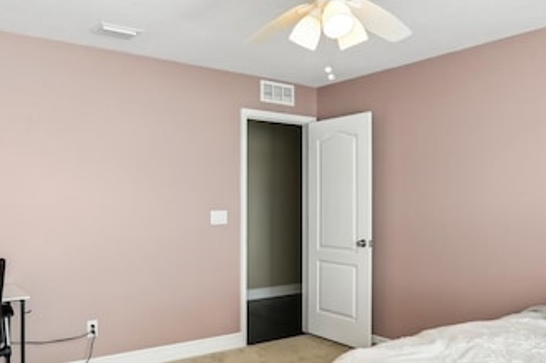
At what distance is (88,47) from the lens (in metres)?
3.62

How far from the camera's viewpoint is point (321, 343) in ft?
14.8

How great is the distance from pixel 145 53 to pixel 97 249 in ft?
5.21

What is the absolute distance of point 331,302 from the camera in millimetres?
4607

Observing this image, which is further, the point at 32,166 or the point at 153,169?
the point at 153,169

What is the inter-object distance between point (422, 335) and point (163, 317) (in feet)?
7.33

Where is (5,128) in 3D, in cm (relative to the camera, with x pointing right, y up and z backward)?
(-186, 37, -324)

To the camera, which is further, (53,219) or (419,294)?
(419,294)

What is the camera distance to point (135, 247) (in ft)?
12.5

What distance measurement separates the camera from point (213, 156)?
14.1 ft

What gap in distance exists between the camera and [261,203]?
6498 millimetres

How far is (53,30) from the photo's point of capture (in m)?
3.28

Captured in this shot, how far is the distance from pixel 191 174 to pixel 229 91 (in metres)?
0.85

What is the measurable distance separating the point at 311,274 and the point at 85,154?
2457 mm

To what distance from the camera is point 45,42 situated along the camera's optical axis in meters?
3.42

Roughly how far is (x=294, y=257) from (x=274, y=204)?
0.83 m

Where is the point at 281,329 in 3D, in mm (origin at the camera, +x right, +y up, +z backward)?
(72, -1556, -5021)

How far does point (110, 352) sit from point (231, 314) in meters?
1.16

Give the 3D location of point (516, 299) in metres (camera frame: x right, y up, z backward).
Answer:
(1.69, -0.83, -3.52)

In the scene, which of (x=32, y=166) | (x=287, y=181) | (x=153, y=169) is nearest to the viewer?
(x=32, y=166)

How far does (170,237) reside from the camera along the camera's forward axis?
401 cm

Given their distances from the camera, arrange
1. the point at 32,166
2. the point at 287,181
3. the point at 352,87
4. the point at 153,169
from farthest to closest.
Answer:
the point at 287,181, the point at 352,87, the point at 153,169, the point at 32,166

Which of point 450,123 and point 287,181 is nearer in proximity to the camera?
point 450,123
